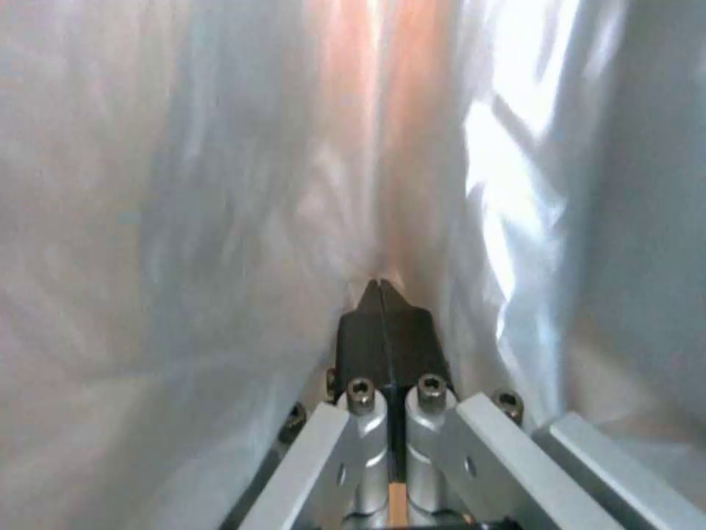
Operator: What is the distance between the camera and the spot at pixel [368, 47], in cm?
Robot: 11.8 cm
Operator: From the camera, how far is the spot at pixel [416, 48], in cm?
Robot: 11.7 cm
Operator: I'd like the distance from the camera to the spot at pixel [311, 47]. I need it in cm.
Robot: 11.8 cm
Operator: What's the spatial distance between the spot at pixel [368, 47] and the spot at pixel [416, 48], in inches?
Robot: 0.6 in
